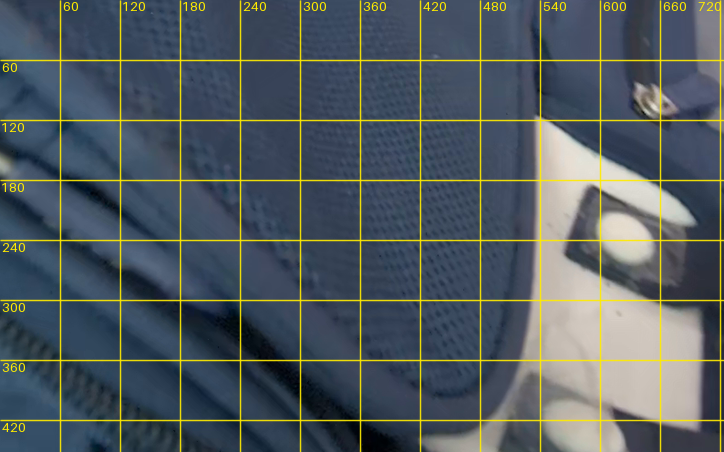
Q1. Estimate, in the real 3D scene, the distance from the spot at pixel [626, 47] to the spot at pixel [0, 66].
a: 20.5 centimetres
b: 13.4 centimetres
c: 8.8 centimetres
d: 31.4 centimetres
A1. a

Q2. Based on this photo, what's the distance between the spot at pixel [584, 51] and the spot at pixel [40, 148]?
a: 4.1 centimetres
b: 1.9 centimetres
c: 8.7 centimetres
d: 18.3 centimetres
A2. d

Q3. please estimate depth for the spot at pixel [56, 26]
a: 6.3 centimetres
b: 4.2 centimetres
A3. a

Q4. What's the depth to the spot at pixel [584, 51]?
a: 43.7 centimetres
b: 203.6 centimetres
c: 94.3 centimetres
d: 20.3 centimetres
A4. d

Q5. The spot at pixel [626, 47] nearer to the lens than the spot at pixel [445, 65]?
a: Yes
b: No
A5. b

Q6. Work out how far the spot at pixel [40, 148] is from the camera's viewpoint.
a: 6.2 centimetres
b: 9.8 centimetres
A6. a

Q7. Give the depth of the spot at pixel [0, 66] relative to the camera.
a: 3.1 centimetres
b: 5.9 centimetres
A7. b

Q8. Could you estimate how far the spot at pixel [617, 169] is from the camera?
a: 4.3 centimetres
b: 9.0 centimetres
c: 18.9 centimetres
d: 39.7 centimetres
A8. c

